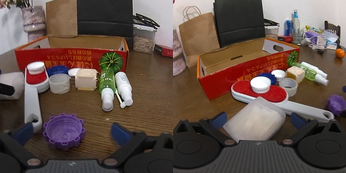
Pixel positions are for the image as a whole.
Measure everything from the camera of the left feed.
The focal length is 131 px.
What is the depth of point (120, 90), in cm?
23.0
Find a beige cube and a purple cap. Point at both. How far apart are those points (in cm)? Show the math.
Beige cube: pixel (85, 79), depth ≈ 25.9 cm
Purple cap: pixel (63, 134), depth ≈ 16.7 cm
Gap in the image plane ≈ 9.0 cm
Depth gap = 25.9 - 16.7 = 9.2 cm
Total distance = sqrt(gap in the image plane^2 + depth gap^2) = sqrt(9.0^2 + 9.2^2) = 12.9 cm
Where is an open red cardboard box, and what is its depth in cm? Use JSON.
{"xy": [72, 57], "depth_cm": 32.0}
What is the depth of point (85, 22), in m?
0.532
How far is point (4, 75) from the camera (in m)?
0.271
